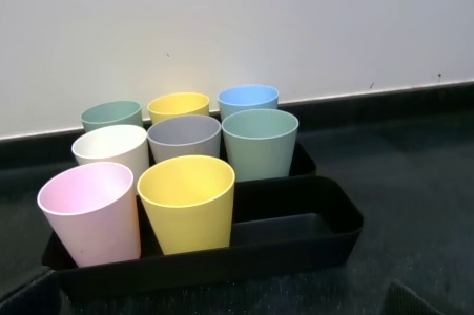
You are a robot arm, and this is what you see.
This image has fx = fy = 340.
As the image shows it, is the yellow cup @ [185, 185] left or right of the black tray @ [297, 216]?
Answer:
Left.
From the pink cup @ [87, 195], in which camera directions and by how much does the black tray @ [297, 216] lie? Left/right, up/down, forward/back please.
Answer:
19.7 cm right, then 2.2 cm down, then 4.7 cm forward.
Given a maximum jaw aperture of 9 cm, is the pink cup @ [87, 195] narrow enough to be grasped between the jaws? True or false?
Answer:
True.
